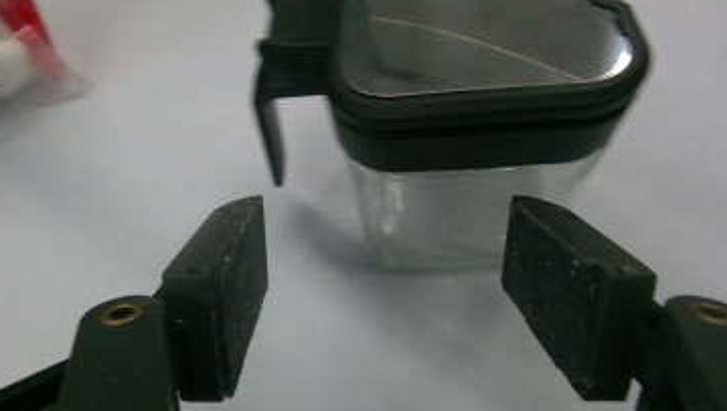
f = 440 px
[request] how far away is the jar near 474,116 from the camera in this shot
I need it in metres. Number only.
[reply] 0.094
[request] What's the camera's distance to the spot at 588,1 in metres? Number only.
[reply] 0.107
[request] Any idea how far the jar near 474,116 is from the spot at 685,288 in metres? Number only.
[reply] 0.113
[request] So how far away from us is the spot at 703,106 in this picture in metres? Number only.
[reply] 0.190
[request] Could you estimate how far the spot at 128,314 is from the camera in metres? Number only.
[reply] 0.064
[request] Depth to the spot at 185,116, please. I need it in metres. Number only.
[reply] 0.227
[request] Which one's nearer, the spot at 685,288 or the spot at 711,59?
[reply] spot at 685,288
[request] distance camera the spot at 657,140
I need it in metres. Number only.
[reply] 0.184
